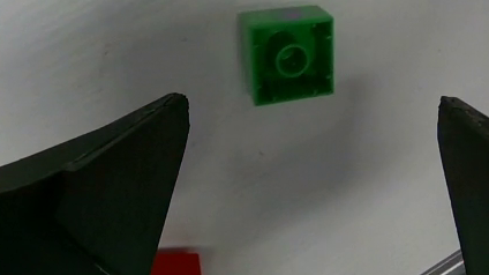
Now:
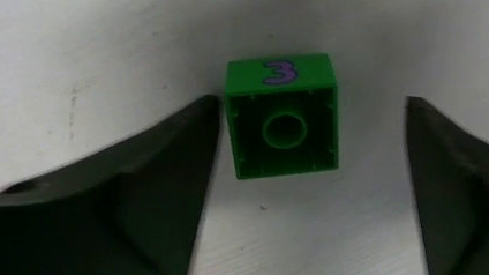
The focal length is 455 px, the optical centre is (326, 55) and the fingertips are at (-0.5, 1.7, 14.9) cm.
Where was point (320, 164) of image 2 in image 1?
[319, 90]
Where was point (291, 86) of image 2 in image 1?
[299, 21]
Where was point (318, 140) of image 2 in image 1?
[317, 69]
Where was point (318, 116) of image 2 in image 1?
[318, 49]
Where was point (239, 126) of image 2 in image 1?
[258, 57]
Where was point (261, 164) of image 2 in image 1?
[273, 92]
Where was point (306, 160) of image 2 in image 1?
[308, 87]
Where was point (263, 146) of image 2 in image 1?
[276, 75]
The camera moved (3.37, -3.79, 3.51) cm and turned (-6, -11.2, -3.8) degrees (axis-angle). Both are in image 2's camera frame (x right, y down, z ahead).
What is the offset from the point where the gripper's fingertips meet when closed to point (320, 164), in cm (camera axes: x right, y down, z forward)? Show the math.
Same point in image 1: (319, 90)
Lens distortion: small
Without the rotation = (319, 90) rotated by (6, 11.2, 3.8) degrees = (408, 45)
Shift in y = 45 - 164 = -119 px
Pixels from centre = 45 - 55 = -10 px
Depth = (focal length * move down - pixels from centre * move ahead) / shift = (455 * (-3.79) - (-10) * 3.51) / (-119) = (-1724.45 - (-35.1)) / (-119) = -1689.35 / (-119) = 14.2 cm
Right of the camera = (x - centre x) * depth / focal length = (320 - 326) * 14.2 / 455 = -0.2 cm
Down from the camera = (y - centre y) * depth / focal length = (164 - 55) * 14.2 / 455 = 3.4 cm
Offset = (right, down, depth) - fingertips = (-0.2, 3.4, 14.2) - (-0.5, 1.7, 14.9) = (0.3, 1.7, -0.7) cm
Between the fingers? yes
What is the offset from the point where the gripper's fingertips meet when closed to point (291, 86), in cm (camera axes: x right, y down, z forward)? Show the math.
Same point in image 1: (299, 21)
Lens distortion: small
Without the rotation = (299, 21) rotated by (6, 11.2, 3.8) degrees = (393, -27)
Shift in y = -27 - 86 = -113 px
Pixels from centre = -27 - 55 = -82 px
Depth = (focal length * move down - pixels from centre * move ahead) / shift = (455 * (-3.79) - (-82) * 3.51) / (-113) = (-1724.45 - (-287.82)) / (-113) = -1436.63 / (-113) = 12.7 cm
Right of the camera = (x - centre x) * depth / focal length = (291 - 326) * 12.7 / 455 = -1.0 cm
Down from the camera = (y - centre y) * depth / focal length = (86 - 55) * 12.7 / 455 = 0.9 cm
Offset = (right, down, depth) - fingertips = (-1.0, 0.9, 12.7) - (-0.5, 1.7, 14.9) = (-0.5, -0.8, -2.2) cm
Between the fingers? no
